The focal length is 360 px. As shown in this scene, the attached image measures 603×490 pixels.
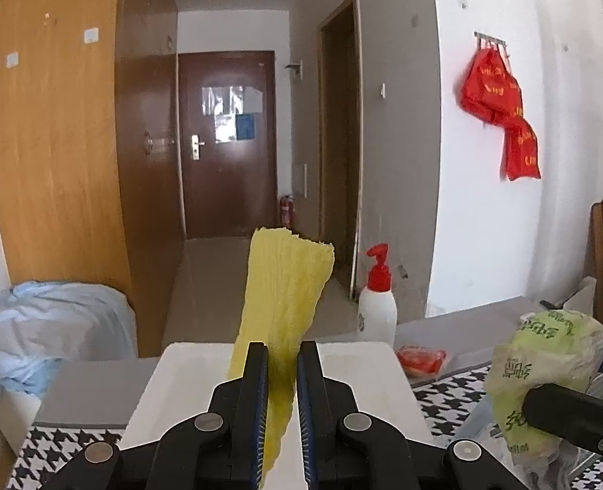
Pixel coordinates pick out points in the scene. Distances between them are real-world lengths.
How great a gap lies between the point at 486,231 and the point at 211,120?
2965 millimetres

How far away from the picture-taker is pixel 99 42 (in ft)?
3.35

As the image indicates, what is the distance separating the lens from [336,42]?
2.48 m

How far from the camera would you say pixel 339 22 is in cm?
223.5

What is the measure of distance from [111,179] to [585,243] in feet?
8.77

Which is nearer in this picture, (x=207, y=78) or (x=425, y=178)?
(x=425, y=178)

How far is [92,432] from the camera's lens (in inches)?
13.39

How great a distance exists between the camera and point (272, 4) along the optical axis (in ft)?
10.42

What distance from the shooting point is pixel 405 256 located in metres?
1.74

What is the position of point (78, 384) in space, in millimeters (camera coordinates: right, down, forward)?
(-326, 204, 423)

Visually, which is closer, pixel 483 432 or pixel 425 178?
pixel 483 432

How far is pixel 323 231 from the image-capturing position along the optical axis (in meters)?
3.00

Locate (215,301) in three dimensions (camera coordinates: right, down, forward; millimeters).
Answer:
(-592, 386, 2402)

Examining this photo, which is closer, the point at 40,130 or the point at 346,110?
the point at 40,130

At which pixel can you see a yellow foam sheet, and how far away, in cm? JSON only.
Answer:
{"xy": [284, 297], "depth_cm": 11.7}

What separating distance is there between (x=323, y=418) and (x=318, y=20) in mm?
3147

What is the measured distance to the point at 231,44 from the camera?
3352 millimetres

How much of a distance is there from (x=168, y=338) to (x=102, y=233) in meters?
0.89
